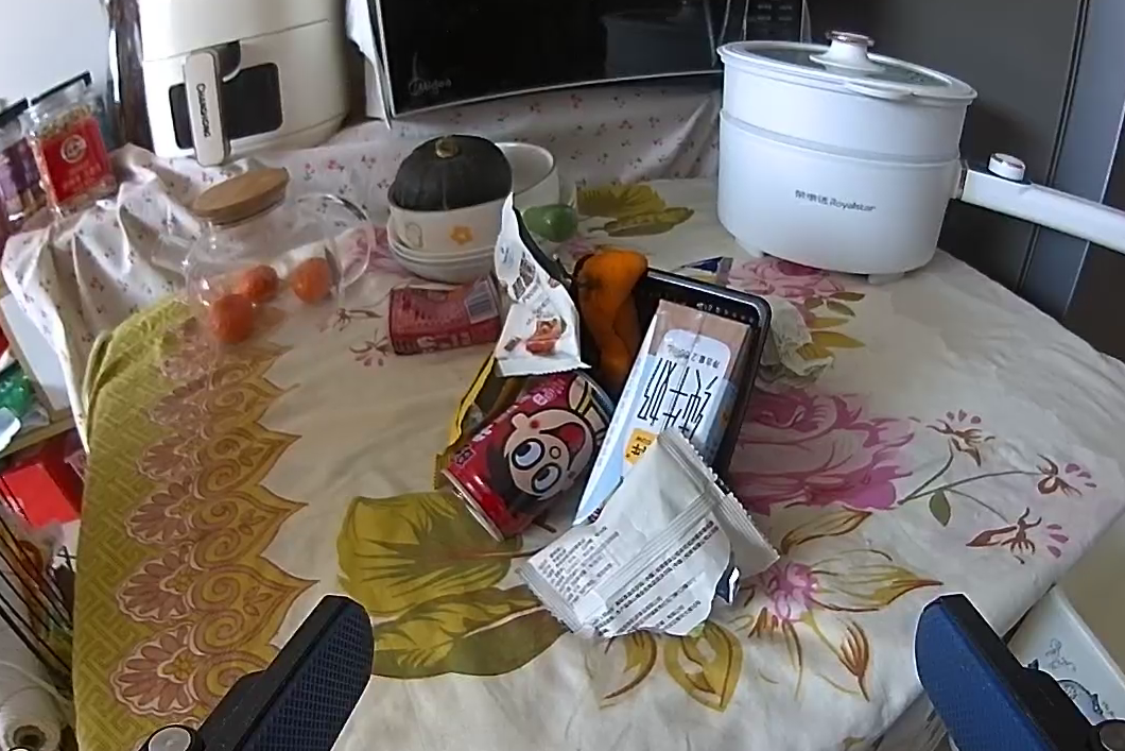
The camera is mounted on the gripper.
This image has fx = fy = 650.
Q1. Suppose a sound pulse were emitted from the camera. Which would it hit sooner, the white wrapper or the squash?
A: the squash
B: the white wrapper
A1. B

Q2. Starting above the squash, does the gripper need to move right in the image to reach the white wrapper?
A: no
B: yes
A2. B

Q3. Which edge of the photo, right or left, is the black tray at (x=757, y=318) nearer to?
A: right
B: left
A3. A

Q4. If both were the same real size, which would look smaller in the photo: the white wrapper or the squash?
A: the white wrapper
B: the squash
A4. B

